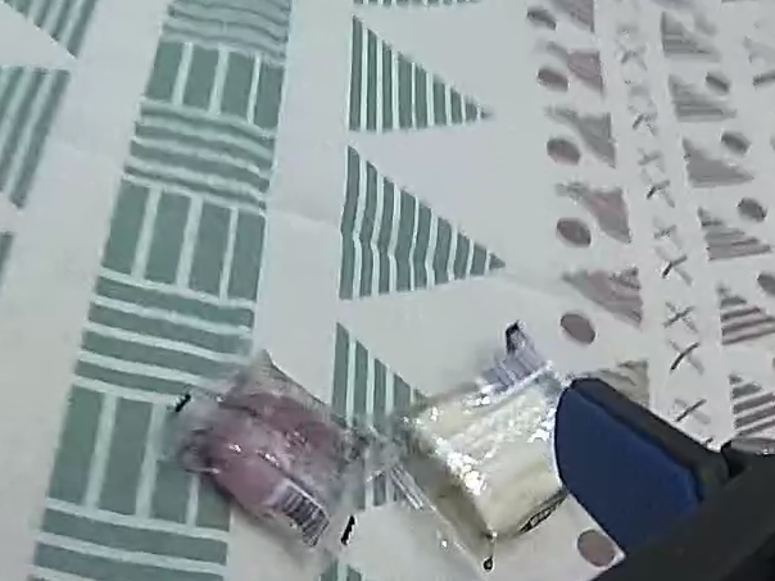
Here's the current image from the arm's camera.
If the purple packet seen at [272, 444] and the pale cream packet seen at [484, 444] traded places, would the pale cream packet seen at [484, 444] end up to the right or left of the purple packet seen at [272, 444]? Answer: Left
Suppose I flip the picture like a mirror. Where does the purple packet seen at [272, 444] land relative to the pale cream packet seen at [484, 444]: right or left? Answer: Right
